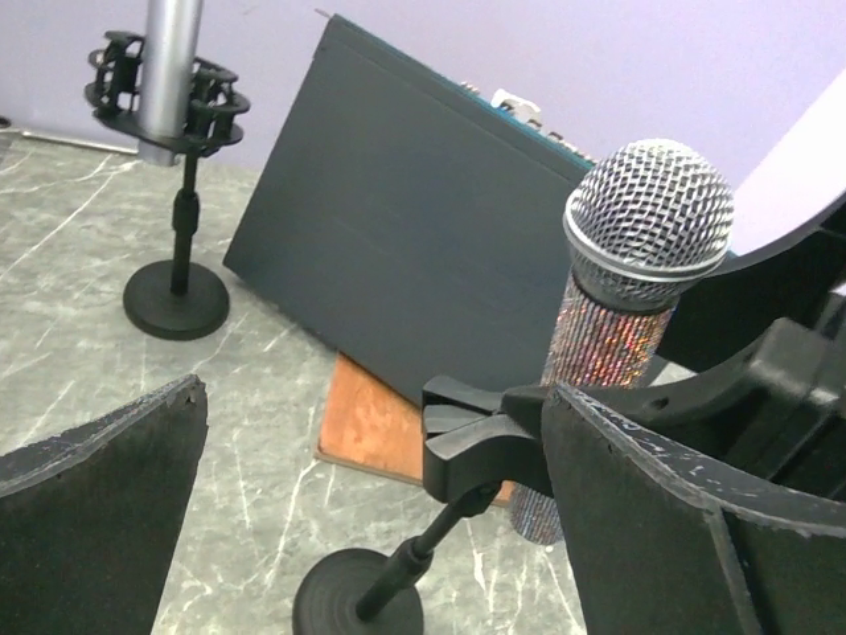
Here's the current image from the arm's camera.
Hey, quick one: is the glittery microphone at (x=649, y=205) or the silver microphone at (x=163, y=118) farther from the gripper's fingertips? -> The silver microphone.
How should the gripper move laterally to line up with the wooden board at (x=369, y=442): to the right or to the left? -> Left.
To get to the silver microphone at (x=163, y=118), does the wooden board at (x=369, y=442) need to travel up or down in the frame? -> Up.
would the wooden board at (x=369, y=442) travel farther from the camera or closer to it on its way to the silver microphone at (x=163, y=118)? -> Closer.
